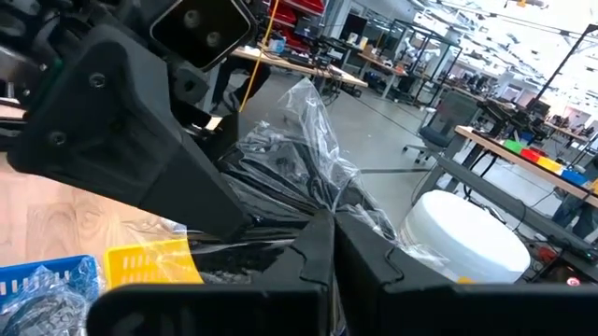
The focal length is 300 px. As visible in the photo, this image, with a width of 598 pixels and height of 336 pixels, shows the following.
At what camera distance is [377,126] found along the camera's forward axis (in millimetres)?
4764

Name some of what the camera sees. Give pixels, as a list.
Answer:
- bagged mesh puff (299,149)

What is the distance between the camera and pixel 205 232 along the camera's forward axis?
0.380ft

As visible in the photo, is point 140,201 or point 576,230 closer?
point 140,201

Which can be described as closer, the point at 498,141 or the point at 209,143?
the point at 209,143

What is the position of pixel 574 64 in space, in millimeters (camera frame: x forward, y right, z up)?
(4091, 3748, 1420)

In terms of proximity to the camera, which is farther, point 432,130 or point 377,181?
point 432,130

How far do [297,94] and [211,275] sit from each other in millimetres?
84

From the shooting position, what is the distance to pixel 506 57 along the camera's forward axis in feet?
15.211

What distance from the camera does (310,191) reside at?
0.120 m

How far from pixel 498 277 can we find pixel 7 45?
33.1cm

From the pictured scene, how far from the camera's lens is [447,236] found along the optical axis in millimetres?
258

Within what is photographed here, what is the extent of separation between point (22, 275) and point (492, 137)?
9.438ft

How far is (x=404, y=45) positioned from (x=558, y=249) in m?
4.025

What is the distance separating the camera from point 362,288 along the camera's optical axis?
69 millimetres

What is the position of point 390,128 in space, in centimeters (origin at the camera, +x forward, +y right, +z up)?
(487.3, 144.9, 65.0)

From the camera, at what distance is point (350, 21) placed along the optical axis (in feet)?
16.359

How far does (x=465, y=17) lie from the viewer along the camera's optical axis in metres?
4.786
